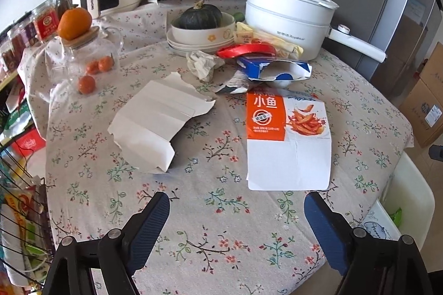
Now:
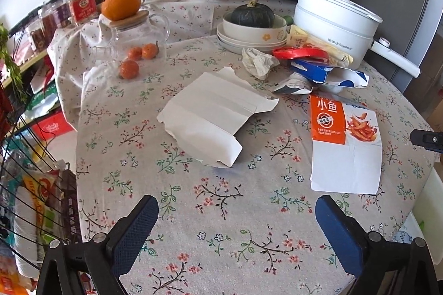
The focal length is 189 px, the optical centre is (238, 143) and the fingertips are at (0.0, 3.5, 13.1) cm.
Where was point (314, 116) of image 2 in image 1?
[250, 115]
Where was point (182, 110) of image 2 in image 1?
[127, 121]
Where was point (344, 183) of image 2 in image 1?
[287, 180]
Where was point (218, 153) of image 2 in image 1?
[156, 159]
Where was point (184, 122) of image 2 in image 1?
[129, 132]
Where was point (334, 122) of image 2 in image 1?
[272, 119]
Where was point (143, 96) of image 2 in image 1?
[98, 110]
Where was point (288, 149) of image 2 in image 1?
[226, 149]
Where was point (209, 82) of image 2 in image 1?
[153, 90]
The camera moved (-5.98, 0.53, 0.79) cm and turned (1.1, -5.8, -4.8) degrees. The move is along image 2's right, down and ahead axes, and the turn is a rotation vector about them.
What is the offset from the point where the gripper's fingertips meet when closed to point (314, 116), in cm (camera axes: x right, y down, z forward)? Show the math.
Same point in image 1: (250, 115)
Lens distortion: too large to triangulate
Depth ≈ 24.2 cm
Right of the camera ≈ 10.4 cm
Down from the camera ≈ -3.6 cm
From the fingertips = (right, down, depth) − fingertips = (10.4, -3.6, 24.2) − (0.0, 3.5, 13.1) = (10.4, -7.1, 11.1) cm
Would the fingertips close on that exact spot? no
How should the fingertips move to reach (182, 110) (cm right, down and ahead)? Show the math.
Same point in image 1: (127, 121)
Lens distortion: too large to triangulate
Depth ≈ 25.9 cm
Right of the camera ≈ -8.1 cm
Down from the camera ≈ -4.6 cm
From the fingertips = (right, down, depth) − fingertips = (-8.1, -4.6, 25.9) − (0.0, 3.5, 13.1) = (-8.1, -8.1, 12.8) cm
Would the fingertips close on that exact spot? no
